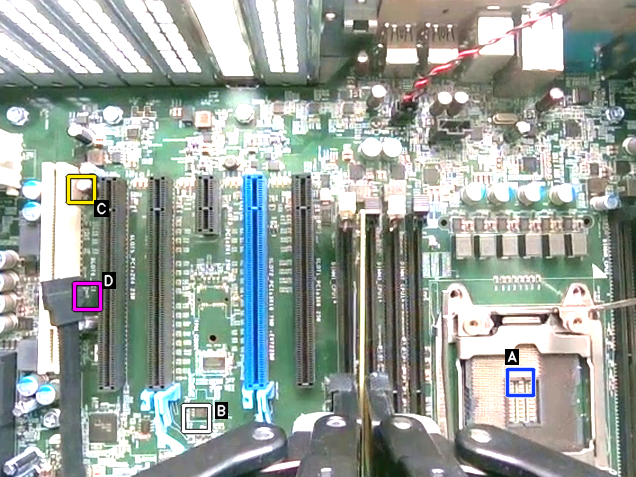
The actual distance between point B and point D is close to 71 mm.
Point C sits 187 mm from the camera.
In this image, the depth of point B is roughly 192 mm.
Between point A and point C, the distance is 206 mm.
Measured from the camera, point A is 191 mm away.
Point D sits 194 mm from the camera.
